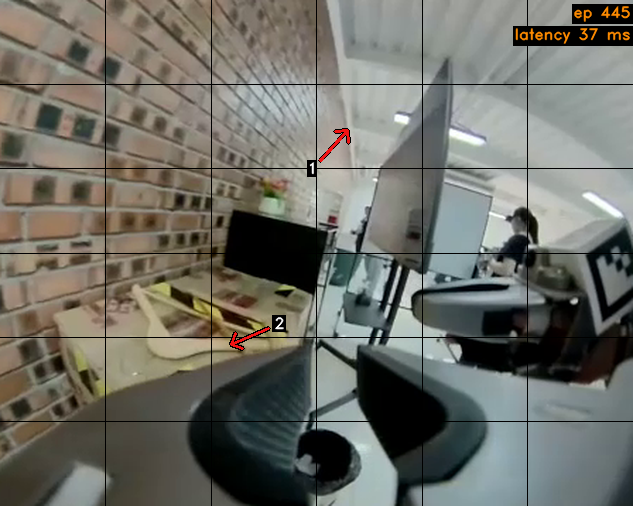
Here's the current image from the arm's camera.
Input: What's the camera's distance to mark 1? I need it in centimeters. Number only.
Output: 287
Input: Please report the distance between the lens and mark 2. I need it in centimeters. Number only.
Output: 40
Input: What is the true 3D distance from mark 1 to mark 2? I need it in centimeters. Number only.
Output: 323
